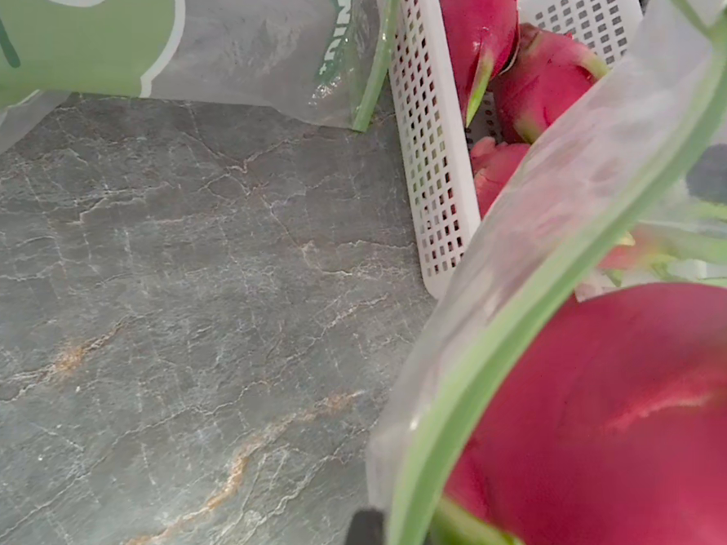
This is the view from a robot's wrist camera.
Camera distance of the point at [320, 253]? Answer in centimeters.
Roughly 39.7 centimeters from the viewpoint.
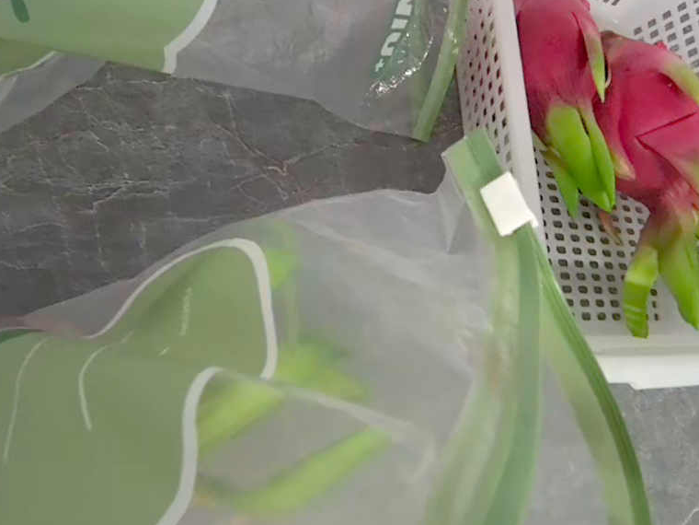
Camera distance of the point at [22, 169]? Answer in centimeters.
Roughly 33.1 centimeters from the viewpoint.
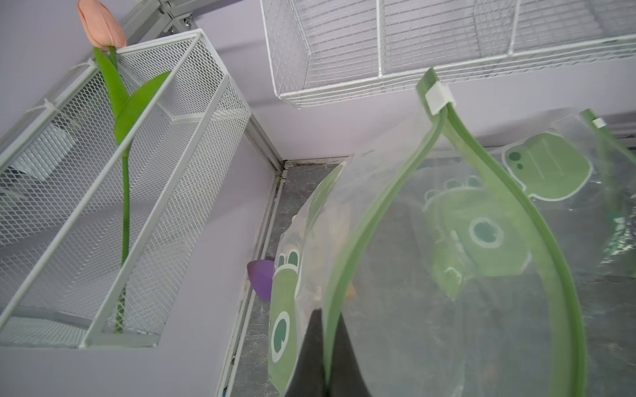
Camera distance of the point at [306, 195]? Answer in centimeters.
Roughly 56.4 centimeters from the viewpoint.
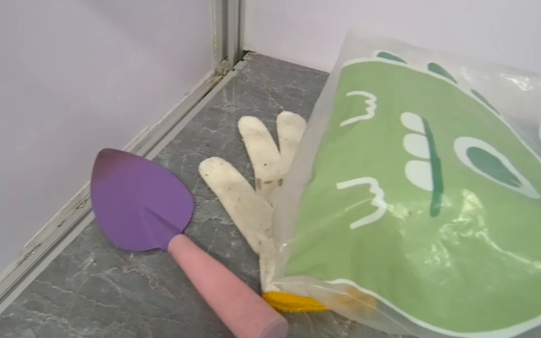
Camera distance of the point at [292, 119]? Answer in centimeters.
Roughly 37.4 centimeters from the viewpoint.
